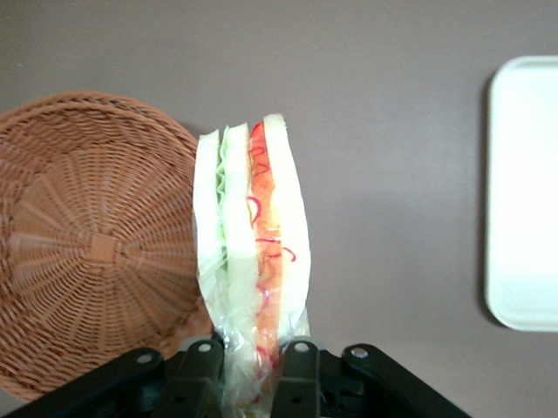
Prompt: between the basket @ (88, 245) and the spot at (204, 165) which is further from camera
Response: That's the basket @ (88, 245).

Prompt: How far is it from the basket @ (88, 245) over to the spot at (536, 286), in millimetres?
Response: They're about 449 millimetres apart.

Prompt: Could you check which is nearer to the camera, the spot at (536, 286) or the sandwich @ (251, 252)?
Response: Going with the sandwich @ (251, 252).

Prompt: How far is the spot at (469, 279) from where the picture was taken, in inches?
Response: The spot at (469, 279) sits about 13.3 inches away.

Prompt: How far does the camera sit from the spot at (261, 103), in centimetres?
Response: 34.7 centimetres, roughly.

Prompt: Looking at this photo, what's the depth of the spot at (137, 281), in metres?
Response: Looks like 0.338 metres.

